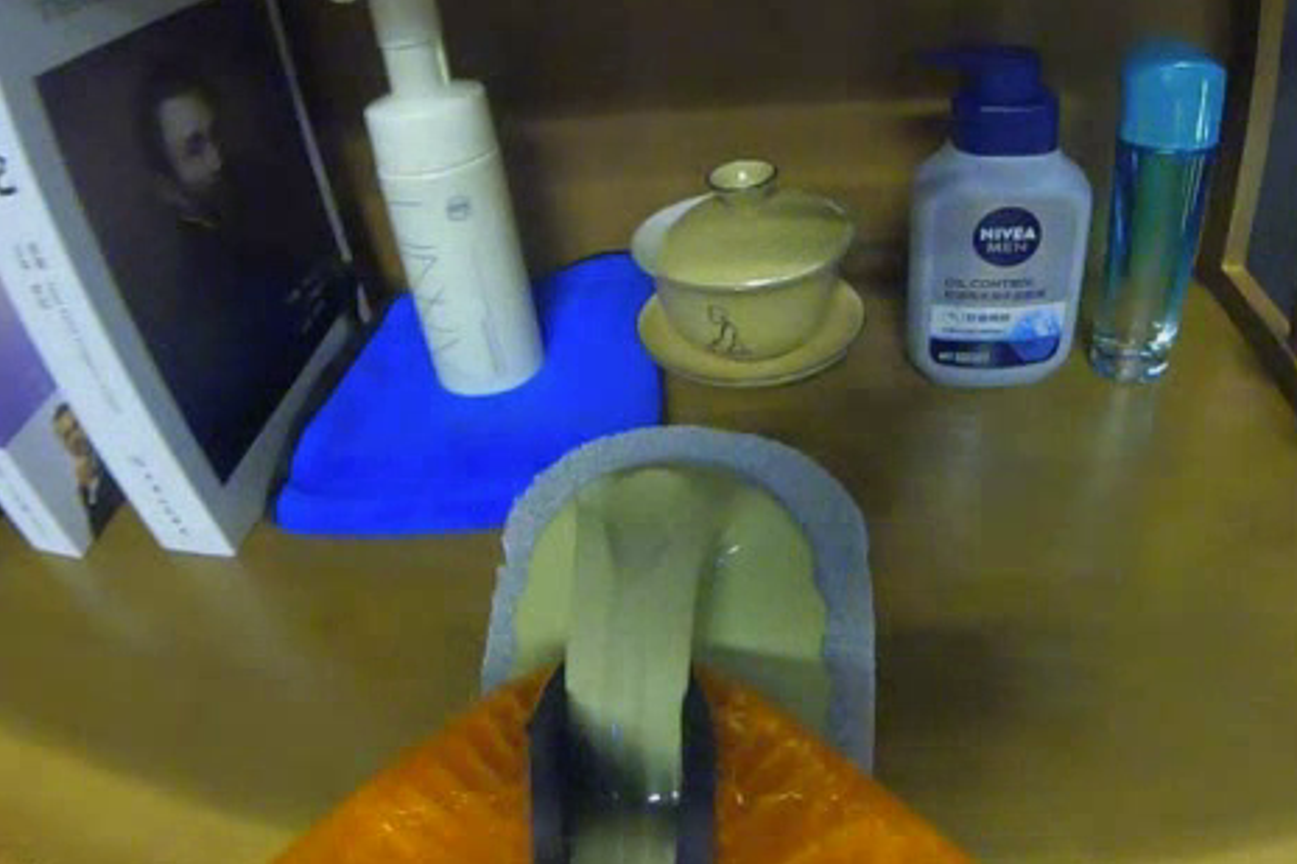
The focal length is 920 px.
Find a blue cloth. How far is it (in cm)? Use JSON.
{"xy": [417, 462], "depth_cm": 29.6}
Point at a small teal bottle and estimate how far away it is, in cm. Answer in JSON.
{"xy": [1175, 85], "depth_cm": 24.8}
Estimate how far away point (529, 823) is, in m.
0.091
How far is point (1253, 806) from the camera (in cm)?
16.0
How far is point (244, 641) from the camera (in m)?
0.257
